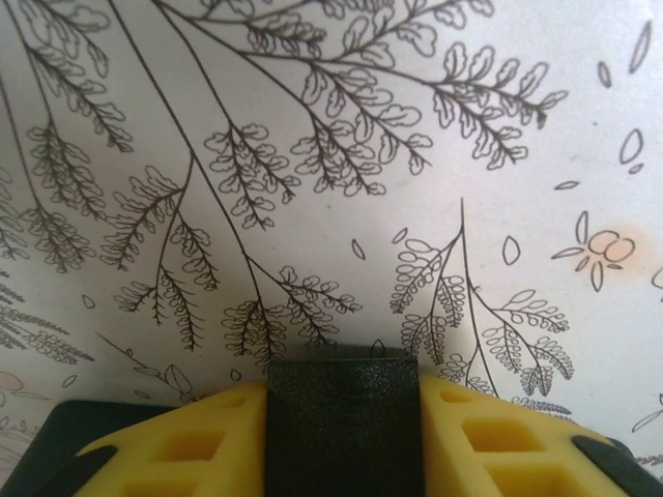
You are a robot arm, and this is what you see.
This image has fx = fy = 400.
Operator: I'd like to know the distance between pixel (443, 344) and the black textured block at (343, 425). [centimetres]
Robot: I'd say 3 cm.
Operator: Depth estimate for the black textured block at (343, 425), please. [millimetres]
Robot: Close to 80 mm.
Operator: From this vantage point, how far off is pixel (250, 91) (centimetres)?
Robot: About 6 cm from the camera.
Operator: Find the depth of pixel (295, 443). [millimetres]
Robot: About 80 mm from the camera.
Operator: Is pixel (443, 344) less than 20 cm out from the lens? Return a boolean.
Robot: true
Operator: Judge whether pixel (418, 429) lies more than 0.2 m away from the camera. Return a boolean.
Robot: false
